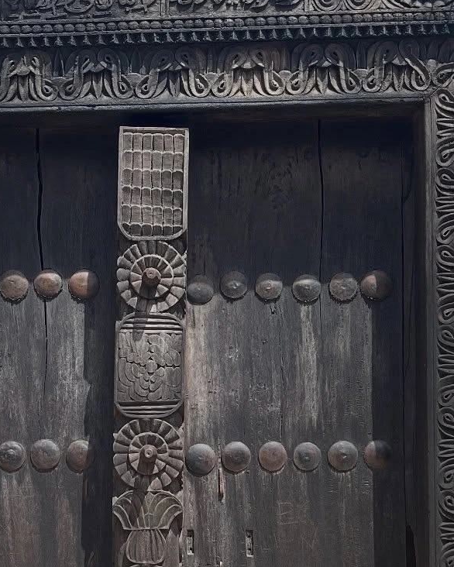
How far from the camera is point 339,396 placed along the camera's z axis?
2.39 metres

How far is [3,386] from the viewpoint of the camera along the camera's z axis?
2375 mm

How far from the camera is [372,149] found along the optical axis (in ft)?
8.23

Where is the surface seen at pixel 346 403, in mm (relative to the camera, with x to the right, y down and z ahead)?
(296, 300, 2390)

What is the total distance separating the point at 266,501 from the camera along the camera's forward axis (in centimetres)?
234

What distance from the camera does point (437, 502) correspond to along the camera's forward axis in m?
2.20

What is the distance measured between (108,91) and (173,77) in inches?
6.2

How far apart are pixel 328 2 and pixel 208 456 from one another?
112 centimetres

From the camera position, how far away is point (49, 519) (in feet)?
7.58

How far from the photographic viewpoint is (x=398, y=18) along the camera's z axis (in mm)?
2363

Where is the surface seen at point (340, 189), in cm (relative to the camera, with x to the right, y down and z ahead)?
(28, -23, 249)

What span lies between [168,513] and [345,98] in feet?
3.47

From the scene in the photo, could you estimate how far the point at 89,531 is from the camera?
2.31m

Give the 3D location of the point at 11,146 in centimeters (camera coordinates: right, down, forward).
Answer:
(-55, -34, 249)

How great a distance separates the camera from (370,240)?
8.10ft

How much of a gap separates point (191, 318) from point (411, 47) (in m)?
0.83

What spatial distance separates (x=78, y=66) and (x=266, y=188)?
549 millimetres

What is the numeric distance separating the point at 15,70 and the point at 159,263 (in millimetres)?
575
